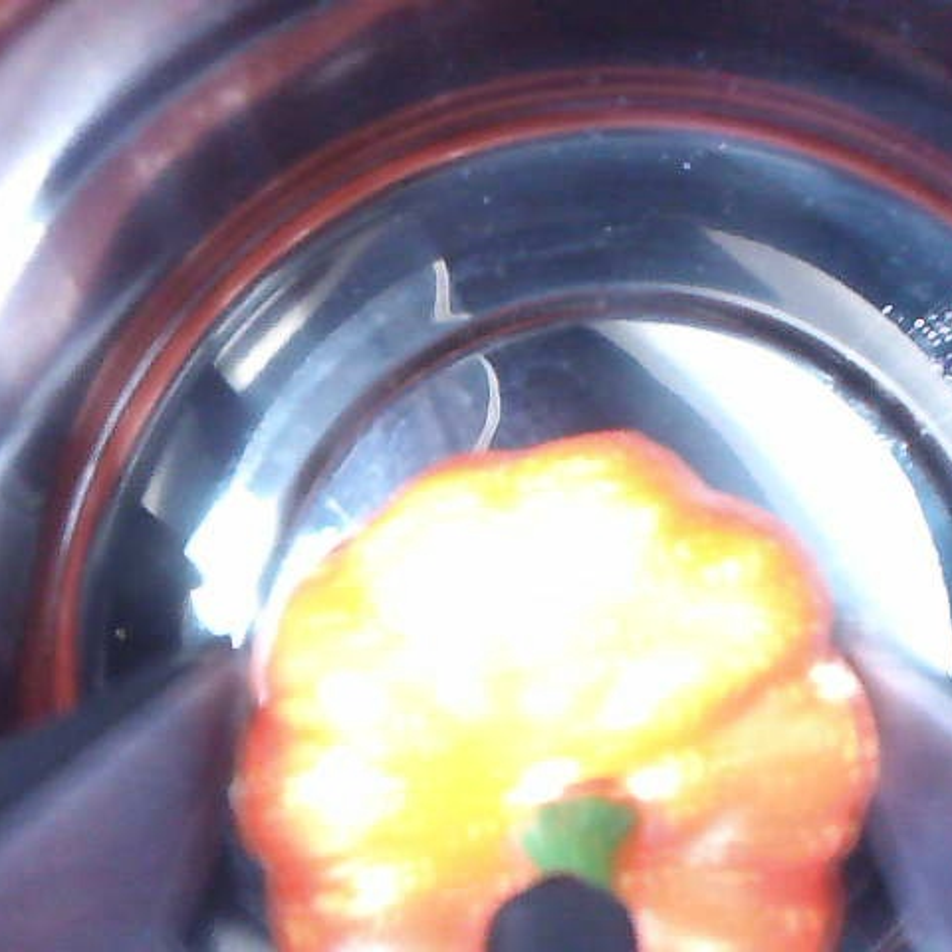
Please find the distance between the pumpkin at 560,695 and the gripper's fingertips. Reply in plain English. 1.2 in, roughly.
